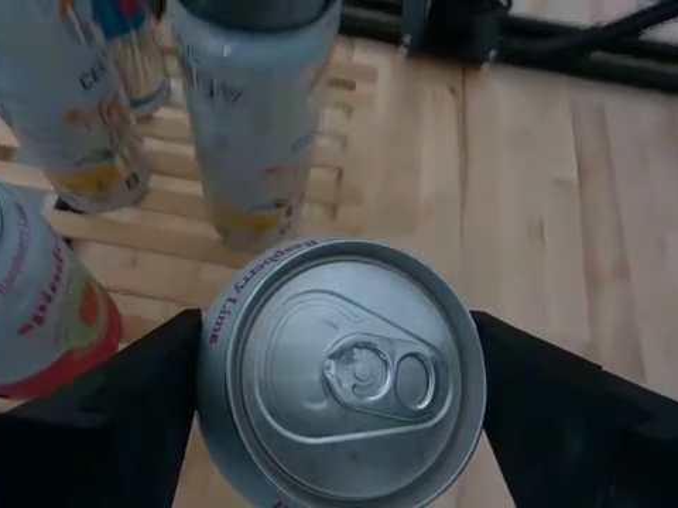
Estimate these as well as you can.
**Question:** What distance is there between pixel (129, 426) and pixel (271, 487)? Answer in cm. A rough figure will do. Number only.
**Answer:** 3

**Question:** hey which is further back, pixel (565, 137) or pixel (271, 487)
**Answer:** pixel (565, 137)

**Question:** How far into the scene is pixel (591, 335), counting from the camera? Answer in cm. A rough figure will do. Number only.
**Answer:** 47

**Question:** Distance of pixel (534, 162) relative to pixel (612, 473)? Answer in cm. A rough figure will do. Number only.
**Answer:** 54

**Question:** Give me the depth of pixel (534, 162). Answer in cm. A rough figure will do. Number only.
**Answer:** 56

